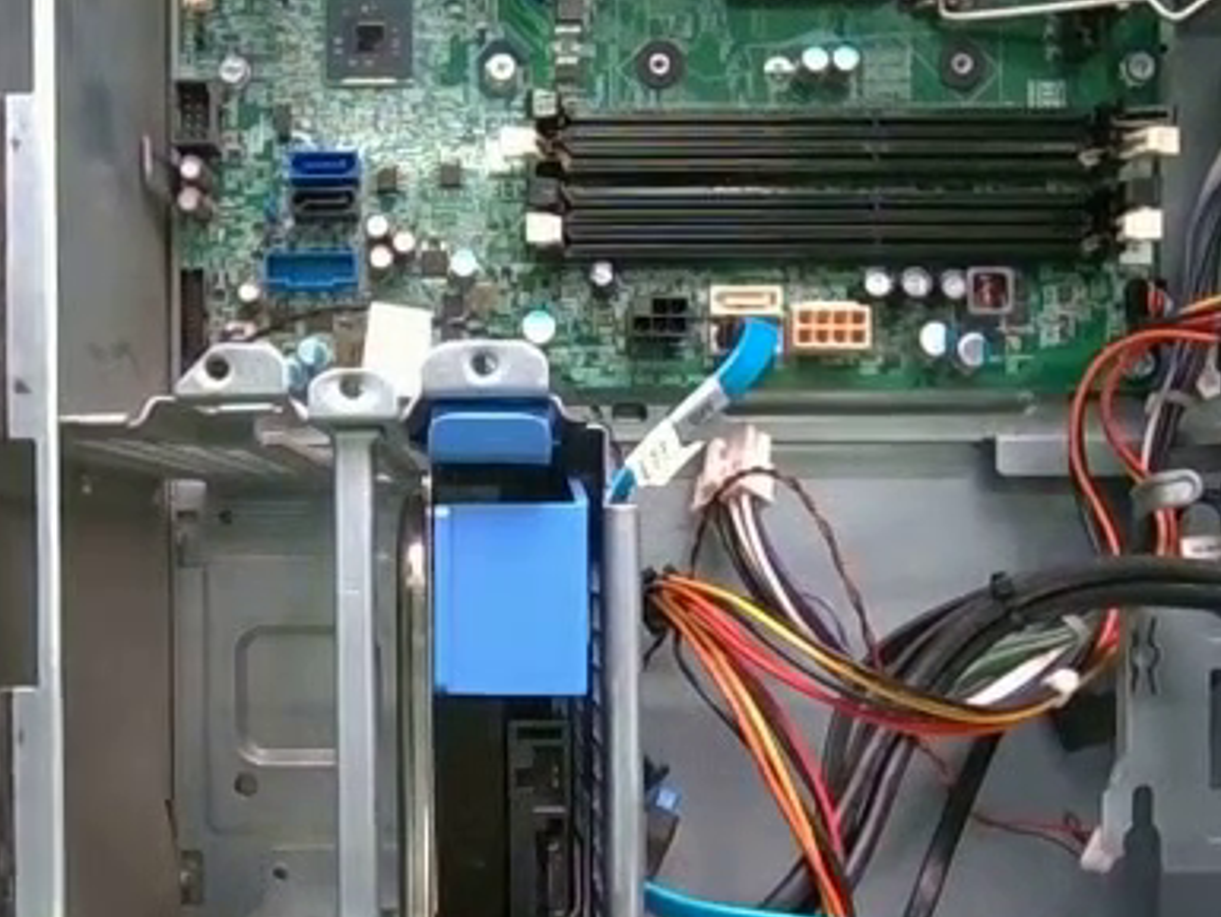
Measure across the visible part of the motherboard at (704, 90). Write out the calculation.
Actual span ≈ 24.3 cm
Edges: (179, 90), (1155, 90)
Apparent span = 1155 - 179 = 976 px
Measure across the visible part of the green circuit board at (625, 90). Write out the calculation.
Actual span ≈ 24.0 cm
Edges: (188, 90), (1155, 90)
Apparent span = 1155 - 188 = 967 px
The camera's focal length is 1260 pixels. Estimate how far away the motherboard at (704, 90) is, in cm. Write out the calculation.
Distance from the camera = focal length * actual span / apparent span = 1260 * 24.3 / 976 = 31.4 cm
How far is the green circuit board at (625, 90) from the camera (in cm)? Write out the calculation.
Distance from the camera = focal length * actual span / apparent span = 1260 * 24.0 / 967 = 31.3 cm
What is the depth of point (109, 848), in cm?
25.8
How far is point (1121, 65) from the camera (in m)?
0.31
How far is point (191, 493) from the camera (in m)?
0.33
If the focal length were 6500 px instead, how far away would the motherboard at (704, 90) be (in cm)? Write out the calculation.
Distance from the camera = focal length * actual span / apparent span = 6500 * 24.3 / 976 = 161.8 cm
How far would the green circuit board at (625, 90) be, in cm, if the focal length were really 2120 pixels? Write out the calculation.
Distance from the camera = focal length * actual span / apparent span = 2120 * 24.0 / 967 = 52.6 cm
